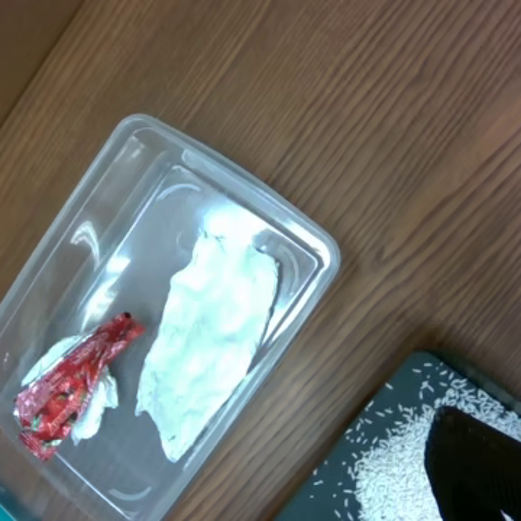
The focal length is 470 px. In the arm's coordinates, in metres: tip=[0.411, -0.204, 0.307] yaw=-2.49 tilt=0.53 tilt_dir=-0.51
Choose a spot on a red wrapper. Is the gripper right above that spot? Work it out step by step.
Red wrapper: at (51, 404)
Where the gripper would land: (285, 319)
Offset right in the image ≈ -0.195 m
Offset up in the image ≈ -0.075 m
Image right, in the arm's axes = (cos(yaw), sin(yaw)) = (cos(-2.49), sin(-2.49)) = (-0.795, -0.606)
Image up, in the arm's axes = (-sin(yaw), cos(yaw)) = (0.606, -0.795)
Move = offset right * image right + offset up * image up = -0.195 * (-0.795, -0.606) + (-0.075) * (0.606, -0.795) = (0.110, 0.178) m
New position = tip + move = (0.411, -0.204) + (0.110, 0.178) = (0.521, -0.026) m
Length of the move = sqrt(0.110^2 + 0.178^2) = 0.209 m
Lined up (within 0.02 m)? 0.209 >= 0.02, so no
